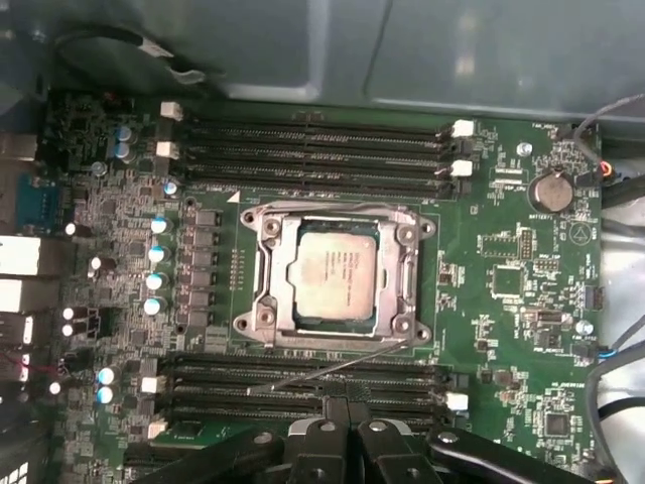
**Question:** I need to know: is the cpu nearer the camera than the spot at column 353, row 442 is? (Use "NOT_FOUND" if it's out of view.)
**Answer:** no

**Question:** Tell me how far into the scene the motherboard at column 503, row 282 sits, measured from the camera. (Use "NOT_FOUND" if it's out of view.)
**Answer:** 216 millimeters

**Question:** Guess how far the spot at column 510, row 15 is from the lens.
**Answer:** 140 millimeters

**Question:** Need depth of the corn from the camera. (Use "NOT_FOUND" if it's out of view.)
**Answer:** NOT_FOUND

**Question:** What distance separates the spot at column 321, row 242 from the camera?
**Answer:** 207 millimeters

